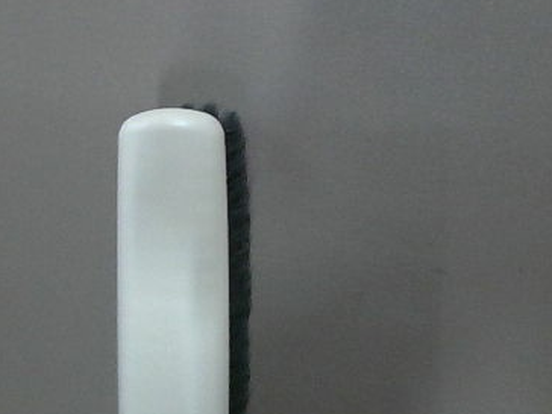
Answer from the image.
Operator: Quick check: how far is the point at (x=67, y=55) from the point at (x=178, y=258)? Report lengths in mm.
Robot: I'd say 115 mm.
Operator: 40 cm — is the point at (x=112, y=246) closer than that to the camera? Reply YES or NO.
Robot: YES
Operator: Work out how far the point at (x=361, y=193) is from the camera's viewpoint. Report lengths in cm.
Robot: It's 28.9 cm away.
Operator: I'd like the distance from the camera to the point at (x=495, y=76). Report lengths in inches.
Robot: About 11.0 in.
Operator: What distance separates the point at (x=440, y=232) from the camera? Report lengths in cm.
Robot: The point at (x=440, y=232) sits about 28.6 cm away.
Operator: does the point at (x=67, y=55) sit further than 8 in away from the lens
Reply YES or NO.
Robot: YES
